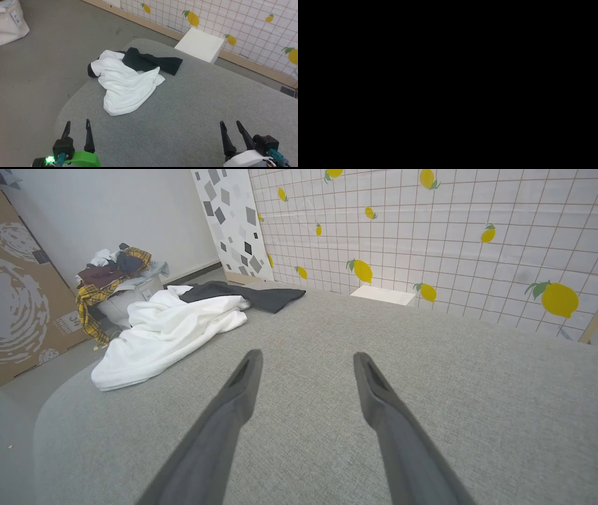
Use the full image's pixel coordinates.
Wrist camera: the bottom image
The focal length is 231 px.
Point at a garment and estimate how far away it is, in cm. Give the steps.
Location: (172, 332)
Edges: (92, 369), (216, 296)
Size in pixels = sqrt((216 - 92)^2 + (369 - 296)^2) = 144 px
Actual size ≈ 20.4 cm
Distance = focal length * actual size / size in pixels = 231 * 20.4 / 144 = 32.7 cm
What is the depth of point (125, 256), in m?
1.182
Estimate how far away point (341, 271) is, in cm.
100.1
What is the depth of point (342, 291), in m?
1.053
